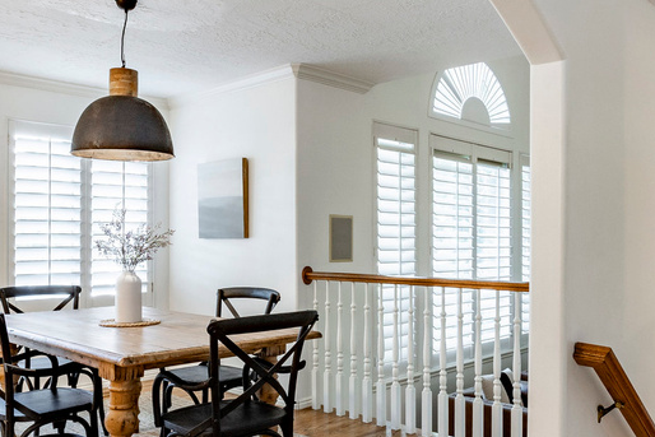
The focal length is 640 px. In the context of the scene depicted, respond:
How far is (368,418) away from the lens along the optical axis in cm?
420

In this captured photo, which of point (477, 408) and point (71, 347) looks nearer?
point (71, 347)

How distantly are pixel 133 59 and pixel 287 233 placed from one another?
1.55m

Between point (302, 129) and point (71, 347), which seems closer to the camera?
point (71, 347)

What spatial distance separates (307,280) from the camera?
450 centimetres

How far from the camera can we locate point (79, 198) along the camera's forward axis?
5183 millimetres

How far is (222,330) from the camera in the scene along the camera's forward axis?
2.37m

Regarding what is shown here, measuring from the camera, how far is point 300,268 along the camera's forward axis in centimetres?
446

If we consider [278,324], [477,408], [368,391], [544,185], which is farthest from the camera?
[368,391]

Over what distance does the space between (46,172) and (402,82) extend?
290 centimetres

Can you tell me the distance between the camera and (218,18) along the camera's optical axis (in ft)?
11.8

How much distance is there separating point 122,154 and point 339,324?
1936 millimetres

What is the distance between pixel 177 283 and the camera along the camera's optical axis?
5.57 meters

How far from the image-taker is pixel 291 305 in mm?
4483

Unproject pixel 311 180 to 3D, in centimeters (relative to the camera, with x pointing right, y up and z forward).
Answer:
(-10, 26, 455)

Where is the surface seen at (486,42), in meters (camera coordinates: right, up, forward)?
(0.96, 1.05, 3.87)

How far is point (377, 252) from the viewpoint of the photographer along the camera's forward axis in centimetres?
504

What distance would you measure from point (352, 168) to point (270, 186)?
2.12 ft

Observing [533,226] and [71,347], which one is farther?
[71,347]

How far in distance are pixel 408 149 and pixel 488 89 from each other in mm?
1604

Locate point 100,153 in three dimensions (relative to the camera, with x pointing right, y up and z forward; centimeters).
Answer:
(-105, 30, 307)

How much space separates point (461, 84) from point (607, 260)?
14.2 ft

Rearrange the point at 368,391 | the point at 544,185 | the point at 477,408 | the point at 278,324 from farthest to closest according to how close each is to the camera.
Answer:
1. the point at 368,391
2. the point at 477,408
3. the point at 278,324
4. the point at 544,185
